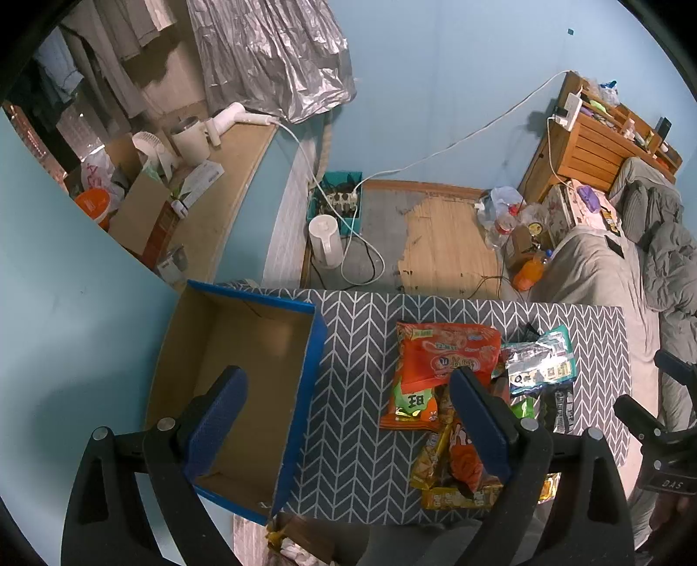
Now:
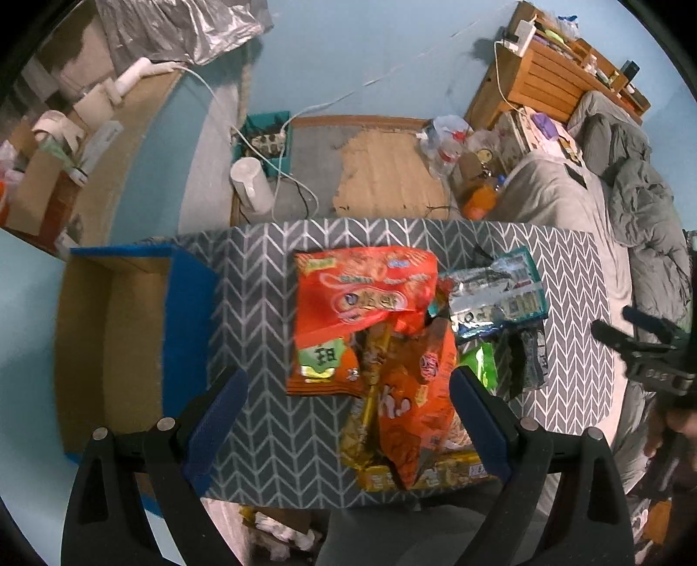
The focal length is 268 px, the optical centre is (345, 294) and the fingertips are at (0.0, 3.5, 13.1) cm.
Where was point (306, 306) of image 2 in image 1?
[410, 363]
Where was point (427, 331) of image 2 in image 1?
[492, 387]
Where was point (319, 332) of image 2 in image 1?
[417, 383]
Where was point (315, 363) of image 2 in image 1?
[406, 406]
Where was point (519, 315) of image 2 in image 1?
[554, 378]
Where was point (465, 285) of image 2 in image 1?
[518, 355]
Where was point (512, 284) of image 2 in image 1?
[552, 354]
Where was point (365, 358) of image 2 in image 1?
[443, 405]
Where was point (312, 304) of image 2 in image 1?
[415, 363]
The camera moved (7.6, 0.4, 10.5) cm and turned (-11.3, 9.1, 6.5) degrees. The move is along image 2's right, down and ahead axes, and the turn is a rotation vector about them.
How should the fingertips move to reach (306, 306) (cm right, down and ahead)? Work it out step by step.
Match in image 1: (410, 363)
Lens distortion: too large to triangulate
Estimated depth ≈ 26.2 cm
Right of the camera = (x - centre x) * depth / focal length = (306 - 345) * 26.2 / 268 = -3.8 cm
Down from the camera = (y - centre y) * depth / focal length = (306 - 294) * 26.2 / 268 = 1.2 cm
Offset = (right, down, depth) - fingertips = (-3.8, 1.2, 26.2) - (0.0, 3.5, 13.1) = (-3.8, -2.3, 13.1) cm
Between the fingers? no
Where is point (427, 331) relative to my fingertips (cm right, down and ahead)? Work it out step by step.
Match in image 1: (492, 387)
Lens distortion: too large to triangulate
Estimated depth ≈ 23.8 cm
Right of the camera ≈ 7.5 cm
Down from the camera ≈ 3.4 cm
Offset = (right, down, depth) - fingertips = (7.5, 3.4, 23.8) - (0.0, 3.5, 13.1) = (7.5, -0.1, 10.7) cm
Between the fingers? no
